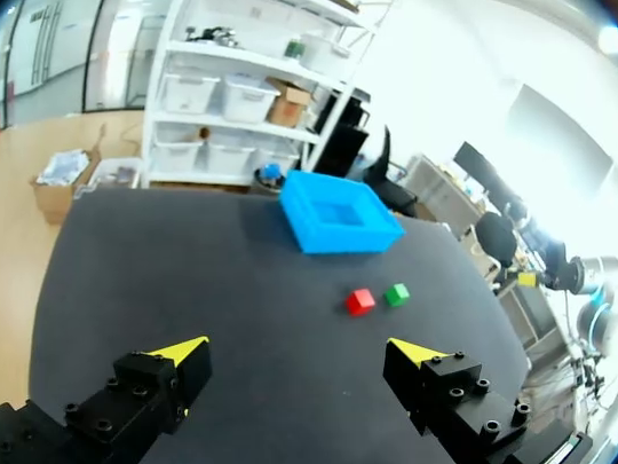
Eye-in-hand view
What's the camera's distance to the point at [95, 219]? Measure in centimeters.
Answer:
26.7 cm
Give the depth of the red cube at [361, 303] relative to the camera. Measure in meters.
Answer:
0.355 m
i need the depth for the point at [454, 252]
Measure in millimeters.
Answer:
762 mm
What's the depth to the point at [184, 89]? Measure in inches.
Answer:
38.6 in
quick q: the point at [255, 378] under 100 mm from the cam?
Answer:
no
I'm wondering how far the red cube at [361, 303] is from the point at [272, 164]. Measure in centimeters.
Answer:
136.8 cm
